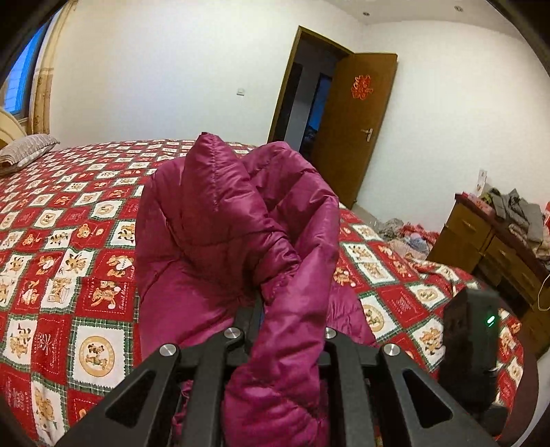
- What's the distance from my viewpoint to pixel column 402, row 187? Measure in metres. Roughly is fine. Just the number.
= 1.72
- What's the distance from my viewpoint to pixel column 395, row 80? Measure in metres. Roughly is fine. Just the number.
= 1.46
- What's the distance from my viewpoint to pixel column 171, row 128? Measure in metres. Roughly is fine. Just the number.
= 1.58
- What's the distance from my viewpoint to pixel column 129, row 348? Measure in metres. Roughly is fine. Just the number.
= 0.16
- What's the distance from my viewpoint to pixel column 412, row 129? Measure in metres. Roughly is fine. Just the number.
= 1.47
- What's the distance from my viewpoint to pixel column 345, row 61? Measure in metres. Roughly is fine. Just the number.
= 1.83
